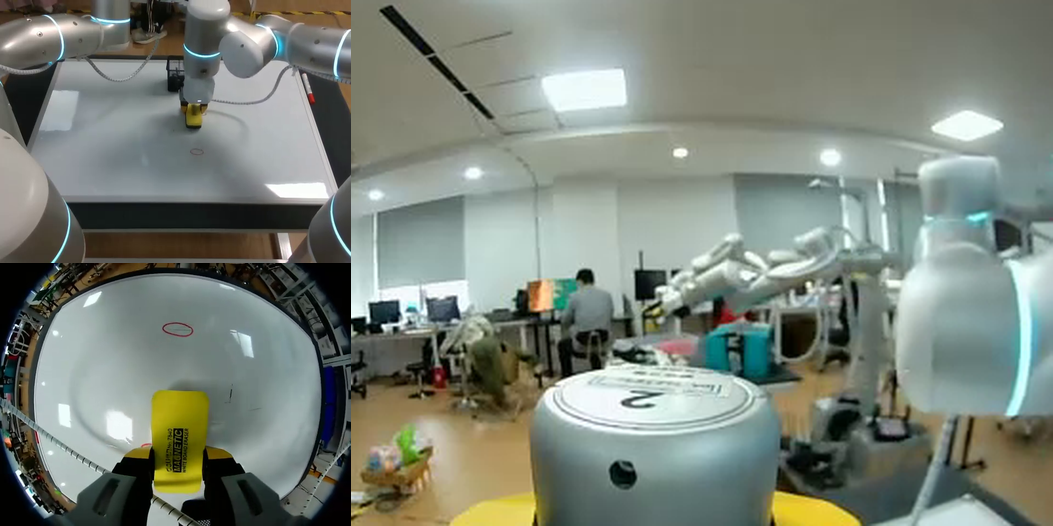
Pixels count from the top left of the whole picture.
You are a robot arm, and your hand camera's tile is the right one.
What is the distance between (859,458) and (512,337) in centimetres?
392.0

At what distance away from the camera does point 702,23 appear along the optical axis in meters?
2.174

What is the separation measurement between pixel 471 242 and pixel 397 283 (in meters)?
1.211

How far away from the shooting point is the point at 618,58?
8.171 ft

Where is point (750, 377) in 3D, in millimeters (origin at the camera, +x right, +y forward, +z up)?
(177, 1384, -404)

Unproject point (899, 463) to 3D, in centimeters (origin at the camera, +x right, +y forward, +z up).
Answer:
(98.0, 160.1, -91.7)

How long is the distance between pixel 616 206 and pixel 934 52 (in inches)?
146.82

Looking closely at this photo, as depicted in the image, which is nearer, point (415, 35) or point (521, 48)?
point (415, 35)

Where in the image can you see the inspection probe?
(655, 445)

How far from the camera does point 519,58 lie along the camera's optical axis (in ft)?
7.258

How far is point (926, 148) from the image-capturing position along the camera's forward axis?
4.160m

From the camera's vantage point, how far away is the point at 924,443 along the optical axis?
165.1 centimetres

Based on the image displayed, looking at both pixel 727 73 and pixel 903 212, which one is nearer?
pixel 727 73

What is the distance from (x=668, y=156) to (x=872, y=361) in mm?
3270

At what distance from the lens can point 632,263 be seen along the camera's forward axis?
468.1cm

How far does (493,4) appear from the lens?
1.599 meters

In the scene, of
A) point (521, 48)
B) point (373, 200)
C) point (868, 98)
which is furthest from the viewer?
point (373, 200)

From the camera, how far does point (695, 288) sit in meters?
1.525
